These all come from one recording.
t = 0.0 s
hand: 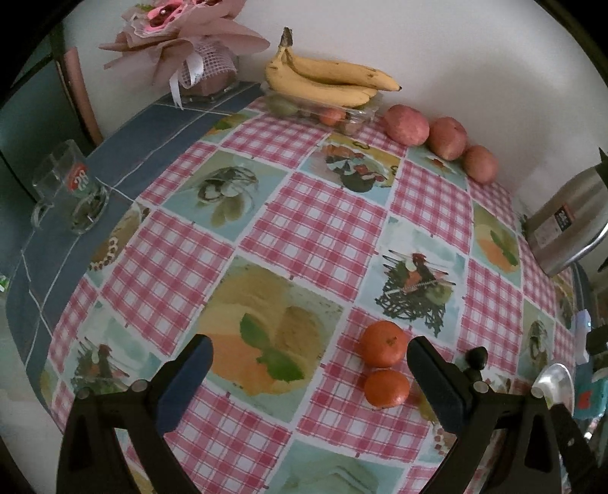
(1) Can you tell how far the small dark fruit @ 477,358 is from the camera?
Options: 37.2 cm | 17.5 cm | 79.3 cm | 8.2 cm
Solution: 17.5 cm
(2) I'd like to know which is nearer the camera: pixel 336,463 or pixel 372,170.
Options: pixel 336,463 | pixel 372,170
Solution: pixel 336,463
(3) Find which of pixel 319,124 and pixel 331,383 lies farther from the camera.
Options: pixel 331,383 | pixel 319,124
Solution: pixel 319,124
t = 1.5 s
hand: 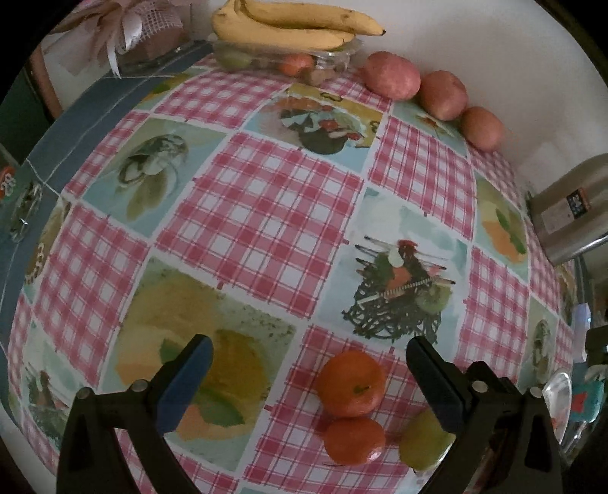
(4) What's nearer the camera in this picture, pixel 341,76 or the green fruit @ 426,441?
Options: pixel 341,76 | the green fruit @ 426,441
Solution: the green fruit @ 426,441
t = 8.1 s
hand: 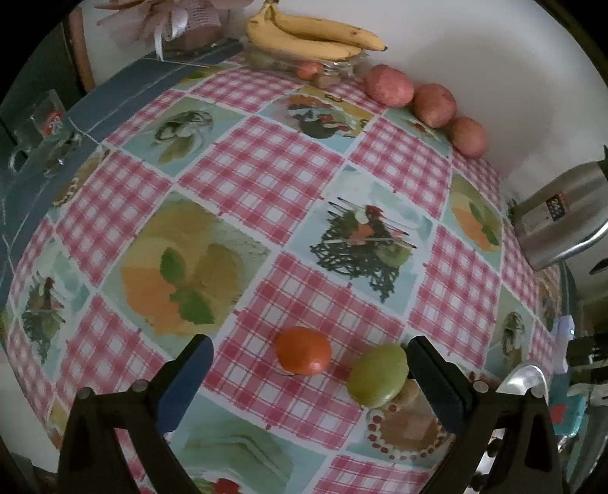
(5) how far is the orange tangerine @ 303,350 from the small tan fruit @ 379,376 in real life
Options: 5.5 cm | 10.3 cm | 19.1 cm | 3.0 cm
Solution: 5.5 cm
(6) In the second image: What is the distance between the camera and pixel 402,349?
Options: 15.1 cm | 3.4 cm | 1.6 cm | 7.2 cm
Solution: 15.1 cm
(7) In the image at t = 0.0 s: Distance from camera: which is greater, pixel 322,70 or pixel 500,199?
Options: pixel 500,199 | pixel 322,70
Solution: pixel 500,199
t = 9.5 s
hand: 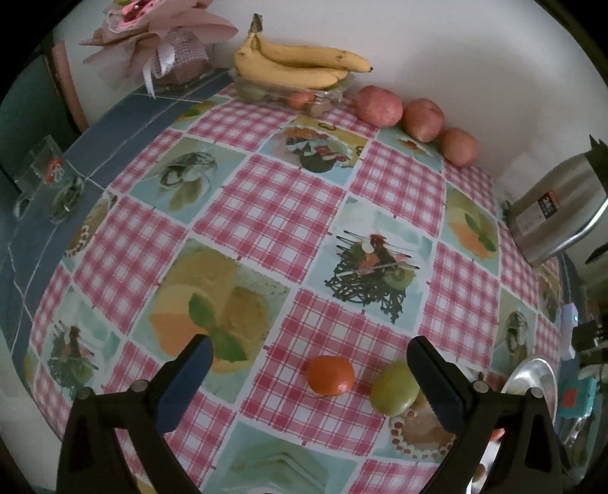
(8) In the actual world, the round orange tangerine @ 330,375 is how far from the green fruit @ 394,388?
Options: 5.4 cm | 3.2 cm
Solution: 5.4 cm
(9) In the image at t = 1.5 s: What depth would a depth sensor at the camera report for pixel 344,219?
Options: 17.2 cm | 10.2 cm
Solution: 17.2 cm
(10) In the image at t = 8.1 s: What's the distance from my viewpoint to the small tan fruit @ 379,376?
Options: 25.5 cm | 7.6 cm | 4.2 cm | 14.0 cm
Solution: 14.0 cm
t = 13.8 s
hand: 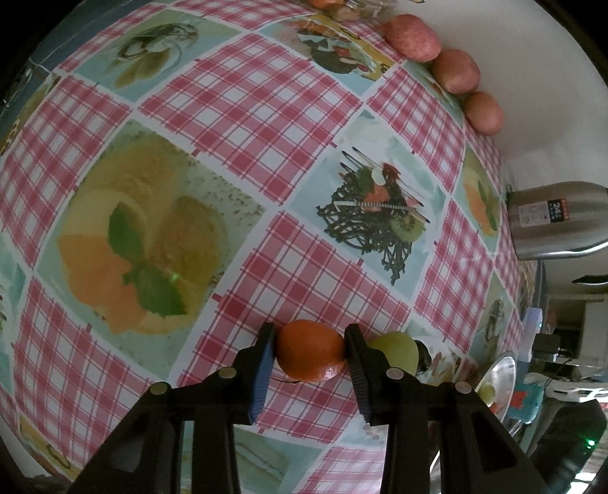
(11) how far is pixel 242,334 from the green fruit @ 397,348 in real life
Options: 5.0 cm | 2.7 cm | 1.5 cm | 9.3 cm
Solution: 9.3 cm
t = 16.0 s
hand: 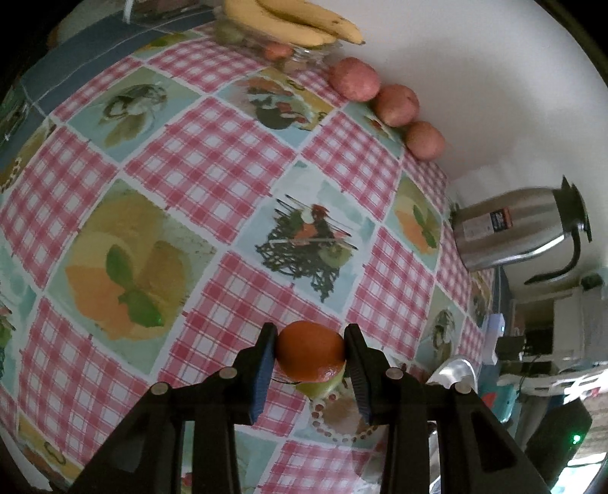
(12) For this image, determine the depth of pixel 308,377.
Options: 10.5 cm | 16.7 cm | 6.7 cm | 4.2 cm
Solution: 10.5 cm
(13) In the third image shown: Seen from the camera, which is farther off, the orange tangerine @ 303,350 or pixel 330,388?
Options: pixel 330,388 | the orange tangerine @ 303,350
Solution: pixel 330,388
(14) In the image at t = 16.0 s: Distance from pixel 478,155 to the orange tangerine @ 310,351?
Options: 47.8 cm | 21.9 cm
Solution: 47.8 cm
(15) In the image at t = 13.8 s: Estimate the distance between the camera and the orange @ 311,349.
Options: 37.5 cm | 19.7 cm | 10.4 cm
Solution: 10.4 cm
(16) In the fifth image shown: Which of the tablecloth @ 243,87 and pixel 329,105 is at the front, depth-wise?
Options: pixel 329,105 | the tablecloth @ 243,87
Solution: the tablecloth @ 243,87
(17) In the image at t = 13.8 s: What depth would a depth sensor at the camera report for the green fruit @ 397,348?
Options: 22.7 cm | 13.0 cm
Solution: 13.0 cm
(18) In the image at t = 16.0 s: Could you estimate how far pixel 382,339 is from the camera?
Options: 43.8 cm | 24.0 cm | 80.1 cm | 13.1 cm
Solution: 24.0 cm
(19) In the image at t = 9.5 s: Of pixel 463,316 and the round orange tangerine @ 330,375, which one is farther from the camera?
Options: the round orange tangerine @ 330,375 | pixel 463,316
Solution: pixel 463,316
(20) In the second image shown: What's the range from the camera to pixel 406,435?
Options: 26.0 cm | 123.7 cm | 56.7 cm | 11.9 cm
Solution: 11.9 cm
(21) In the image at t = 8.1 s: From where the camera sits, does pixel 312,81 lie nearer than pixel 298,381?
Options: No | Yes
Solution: No
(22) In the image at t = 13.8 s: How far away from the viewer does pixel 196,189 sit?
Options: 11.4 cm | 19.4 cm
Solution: 11.4 cm
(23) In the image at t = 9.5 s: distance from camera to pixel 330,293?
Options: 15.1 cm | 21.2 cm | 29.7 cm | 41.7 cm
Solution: 21.2 cm
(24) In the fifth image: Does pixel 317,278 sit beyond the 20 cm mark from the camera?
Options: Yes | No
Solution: No
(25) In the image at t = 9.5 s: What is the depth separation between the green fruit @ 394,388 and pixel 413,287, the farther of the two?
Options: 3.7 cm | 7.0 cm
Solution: 7.0 cm
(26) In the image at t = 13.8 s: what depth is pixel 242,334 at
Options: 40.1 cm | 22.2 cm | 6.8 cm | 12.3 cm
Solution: 12.3 cm
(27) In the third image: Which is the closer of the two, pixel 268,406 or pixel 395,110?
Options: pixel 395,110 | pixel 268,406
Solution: pixel 268,406
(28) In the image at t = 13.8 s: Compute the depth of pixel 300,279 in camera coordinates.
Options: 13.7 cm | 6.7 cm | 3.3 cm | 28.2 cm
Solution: 13.7 cm
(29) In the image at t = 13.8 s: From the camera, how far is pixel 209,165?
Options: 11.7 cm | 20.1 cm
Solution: 11.7 cm
